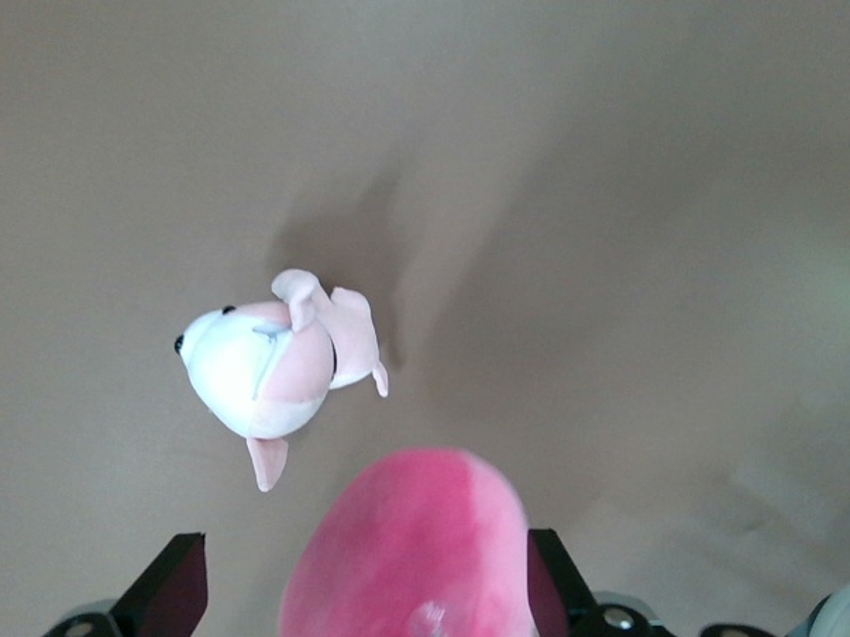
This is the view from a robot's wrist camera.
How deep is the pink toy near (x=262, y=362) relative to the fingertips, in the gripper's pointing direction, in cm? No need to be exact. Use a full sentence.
Only counting the approach direction, the pink toy near (x=262, y=362) is forward of the fingertip plane by 21 centimeters.
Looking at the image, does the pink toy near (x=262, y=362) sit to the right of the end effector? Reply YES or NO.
NO
